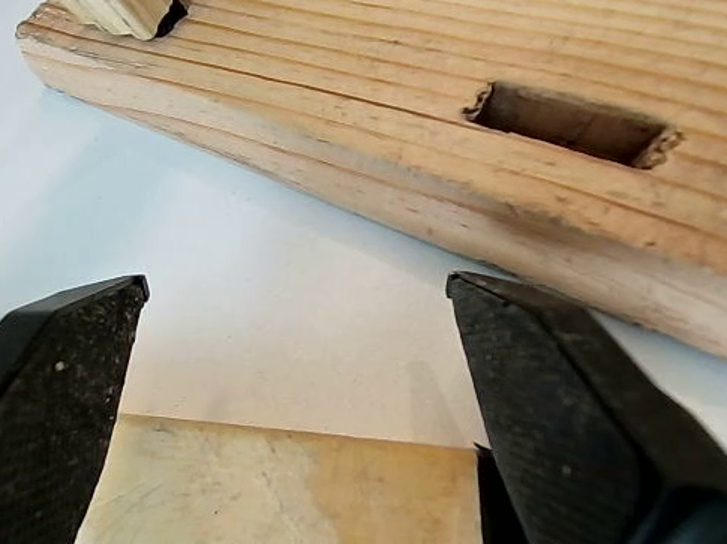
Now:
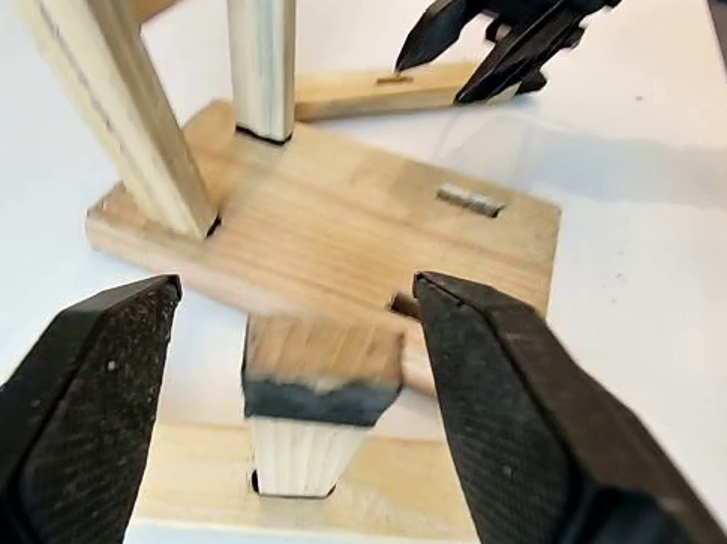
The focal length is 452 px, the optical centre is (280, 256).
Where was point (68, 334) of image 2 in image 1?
on the gripper
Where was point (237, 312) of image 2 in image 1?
[217, 156]
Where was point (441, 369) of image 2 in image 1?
on the gripper
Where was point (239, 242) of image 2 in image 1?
[208, 37]
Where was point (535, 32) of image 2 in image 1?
out of view
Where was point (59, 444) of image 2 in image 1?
on the gripper
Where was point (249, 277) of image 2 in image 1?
[216, 90]
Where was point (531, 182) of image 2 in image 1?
out of view
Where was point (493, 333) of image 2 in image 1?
on the gripper
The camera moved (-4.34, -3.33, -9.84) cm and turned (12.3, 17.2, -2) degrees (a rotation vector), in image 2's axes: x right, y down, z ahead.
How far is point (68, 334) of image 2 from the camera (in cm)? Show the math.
Same point in image 1: it moves with the camera, so can't triangulate
Depth by eye ≈ 6.8 cm
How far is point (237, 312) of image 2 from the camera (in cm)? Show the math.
Same point in image 1: (217, 156)
Lens distortion: small
Corrected for the turn = (217, 156) rotated by (-12.3, -17.2, 2) degrees = (73, 246)
Parallax in x = 73 - 237 = -164 px
Pixels from centre = 73 - 280 = -207 px
Depth = (focal length * move right - pixels from centre * move ahead) / parallax = (452 * (-4.34) - (-207) * (-9.84)) / (-164) = (-1961.68 - 2036.88) / (-164) = -3998.56 / (-164) = 24.4 cm
